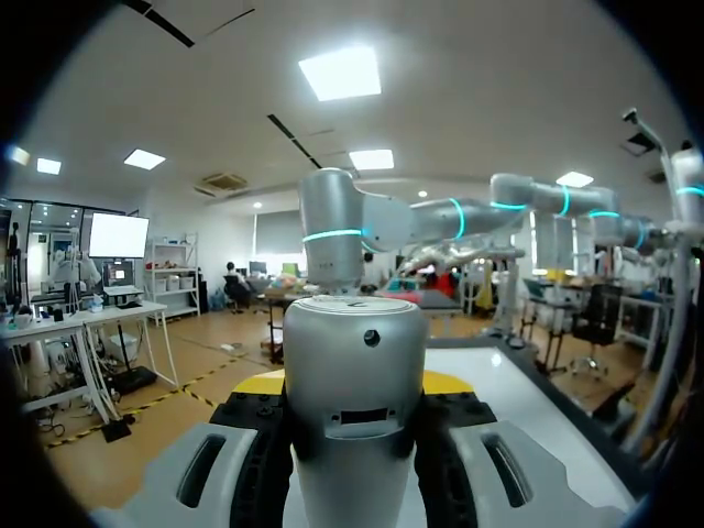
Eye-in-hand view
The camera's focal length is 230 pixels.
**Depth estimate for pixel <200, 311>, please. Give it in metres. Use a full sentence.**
The estimated depth of pixel <200, 311> from the camera is 4.123 metres.

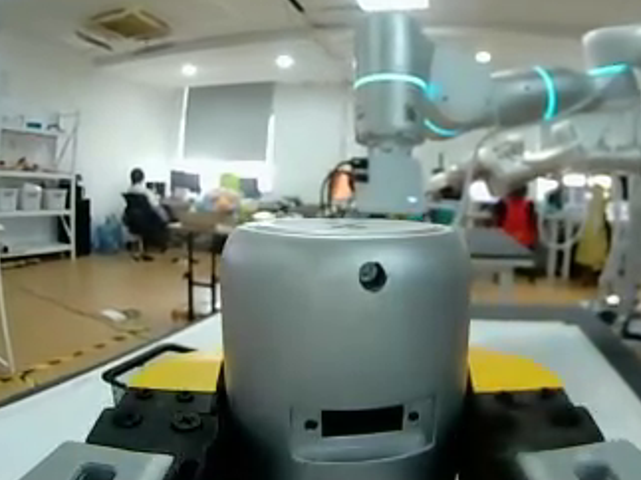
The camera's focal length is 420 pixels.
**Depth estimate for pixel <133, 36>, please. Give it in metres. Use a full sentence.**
The estimated depth of pixel <133, 36> from the camera is 3.993 metres.

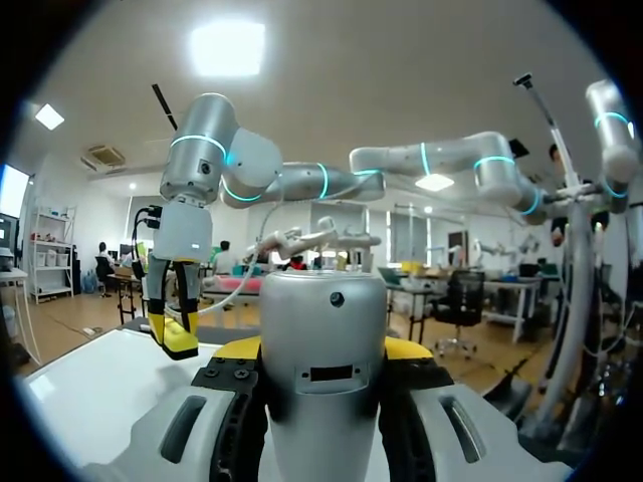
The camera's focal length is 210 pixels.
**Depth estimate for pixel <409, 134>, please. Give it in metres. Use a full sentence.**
The estimated depth of pixel <409, 134> from the camera is 2.393 metres.

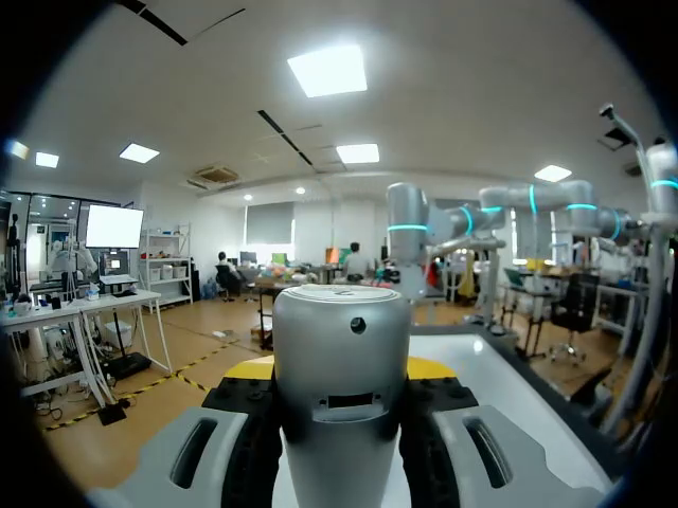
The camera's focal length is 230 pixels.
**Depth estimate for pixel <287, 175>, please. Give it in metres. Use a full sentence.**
The estimated depth of pixel <287, 175> from the camera is 4.102 metres.

